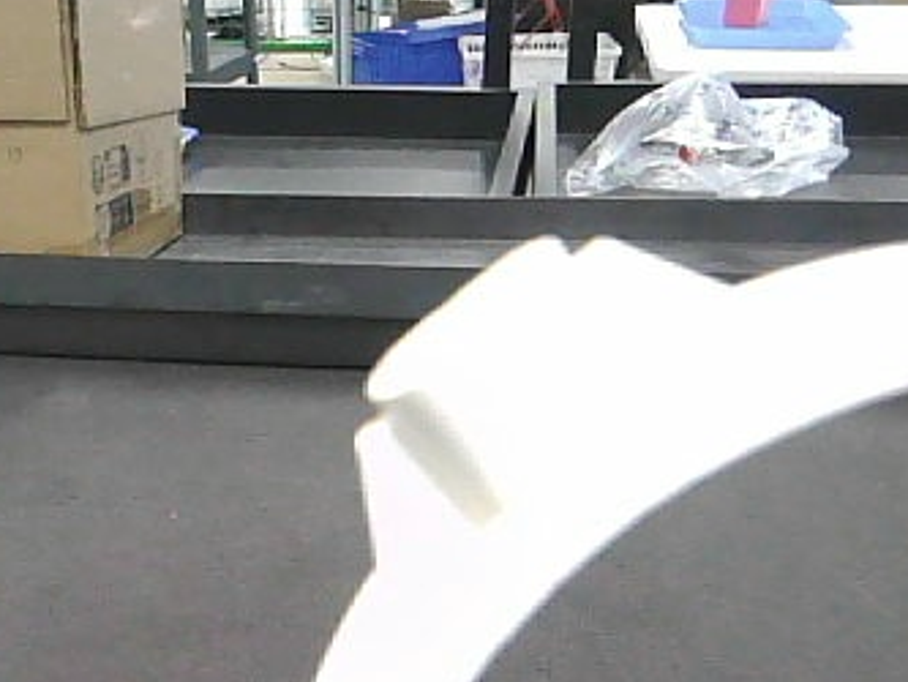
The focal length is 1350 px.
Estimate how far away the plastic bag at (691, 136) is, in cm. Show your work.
Actual span ≈ 26.8 cm
Edges: (601, 135), (841, 139)
Apparent span = √((841 - 601)² + (139 - 135)²) = 240 px
Distance from the camera = focal length · actual span / apparent span = 1350 · 26.8 / 240 = 150.8 cm
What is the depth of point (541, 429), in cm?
10.1
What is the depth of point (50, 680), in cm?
64.4
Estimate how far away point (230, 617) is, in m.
0.685
